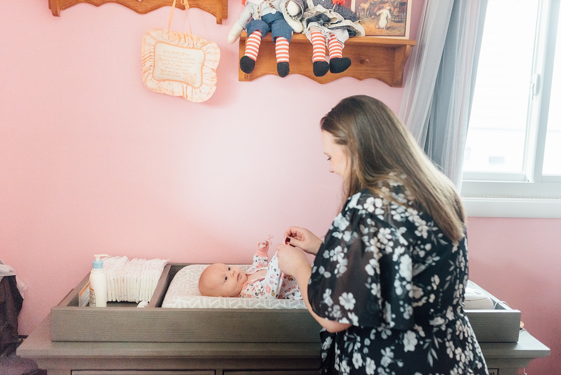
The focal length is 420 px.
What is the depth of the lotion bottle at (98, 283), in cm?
159.1
